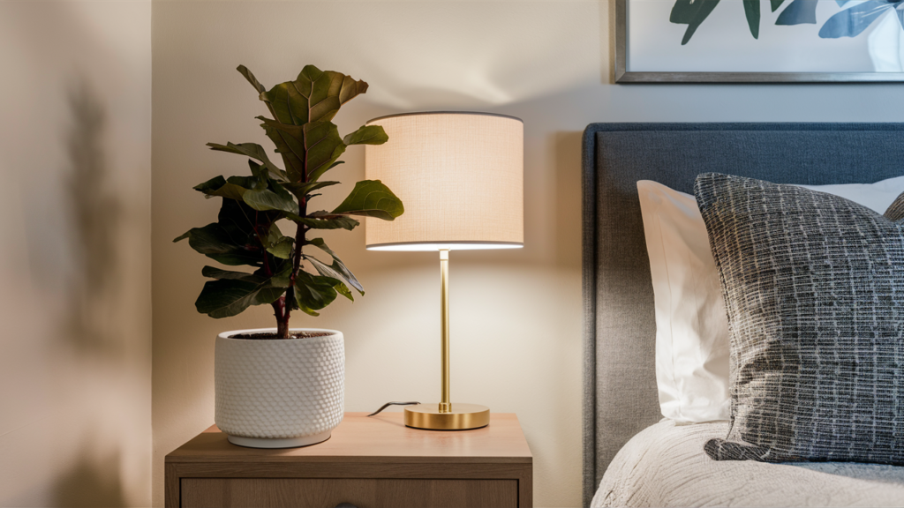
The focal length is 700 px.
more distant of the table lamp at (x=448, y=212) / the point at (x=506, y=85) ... The point at (x=506, y=85).
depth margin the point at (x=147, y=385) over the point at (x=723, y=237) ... 401 mm.
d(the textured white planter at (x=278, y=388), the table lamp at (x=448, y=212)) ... 395 mm.
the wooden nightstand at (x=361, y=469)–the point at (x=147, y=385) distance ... 605 mm.
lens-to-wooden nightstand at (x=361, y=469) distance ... 1076 mm.
